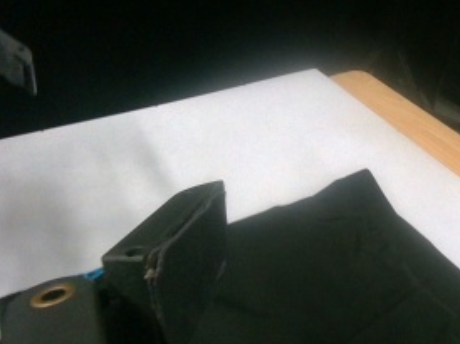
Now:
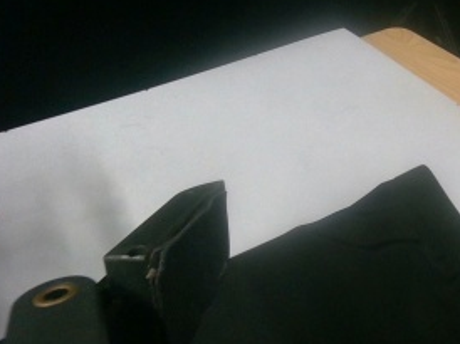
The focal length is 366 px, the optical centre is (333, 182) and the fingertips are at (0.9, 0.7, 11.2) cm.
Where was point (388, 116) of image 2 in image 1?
[345, 137]
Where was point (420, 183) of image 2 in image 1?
[364, 181]
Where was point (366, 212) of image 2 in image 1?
[324, 198]
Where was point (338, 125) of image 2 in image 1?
[307, 140]
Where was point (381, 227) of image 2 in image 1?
[335, 208]
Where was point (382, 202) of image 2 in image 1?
[336, 192]
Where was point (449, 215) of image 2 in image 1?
[382, 203]
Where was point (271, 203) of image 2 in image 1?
[255, 192]
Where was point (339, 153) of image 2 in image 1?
[307, 160]
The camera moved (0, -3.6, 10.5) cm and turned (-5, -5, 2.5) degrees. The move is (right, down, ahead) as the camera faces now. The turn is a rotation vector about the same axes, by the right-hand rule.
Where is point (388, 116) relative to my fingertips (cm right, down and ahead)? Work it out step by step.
Match in image 1: (345, 137)
Lens distortion: small
Without the rotation = (345, 137) rotated by (5, 5, -2.5) degrees = (375, 103)
Parallax in x = 375 − 388 = -13 px
Pixels from centre = 375 − 333 = 42 px
Depth = (focal length × move right − pixels from centre × move ahead) / parallax = (366 × 0 − 42 × 10.5) / (-13) = (0 − 441) / (-13) = -441 / (-13) = 33.9 cm
Right of the camera = (x − centre x) × depth / focal length = (388 − 333) × 33.9 / 366 = 5.1 cm
Down from the camera = (y − centre y) × depth / focal length = (116 − 182) × 33.9 / 366 = -6.1 cm
Offset = (right, down, depth) − fingertips = (5.1, -6.1, 33.9) − (0.9, 0.7, 11.2) = (4.2, -6.8, 22.7) cm
Would the fingertips close on that exact spot? no
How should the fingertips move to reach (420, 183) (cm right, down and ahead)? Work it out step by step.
Match in image 1: (364, 181)
Lens distortion: small
Without the rotation = (364, 181) rotated by (5, 5, -2.5) degrees = (396, 147)
Parallax in y = 147 − 183 = -36 px
Pixels from centre = 147 − 182 = -35 px
Depth = (focal length × move down − pixels from centre × move ahead) / parallax = (366 × (-3.6) − (-35) × 10.5) / (-36) = (-1317.6 − (-367.5)) / (-36) = -950.1 / (-36) = 26.4 cm
Right of the camera = (x − centre x) × depth / focal length = (420 − 333) × 26.4 / 366 = 6.3 cm
Down from the camera = (y − centre y) × depth / focal length = (183 − 182) × 26.4 / 366 = 0.1 cm
Offset = (right, down, depth) − fingertips = (6.3, 0.1, 26.4) − (0.9, 0.7, 11.2) = (5.4, -0.6, 15.2) cm
Would the fingertips close on that exact spot? no
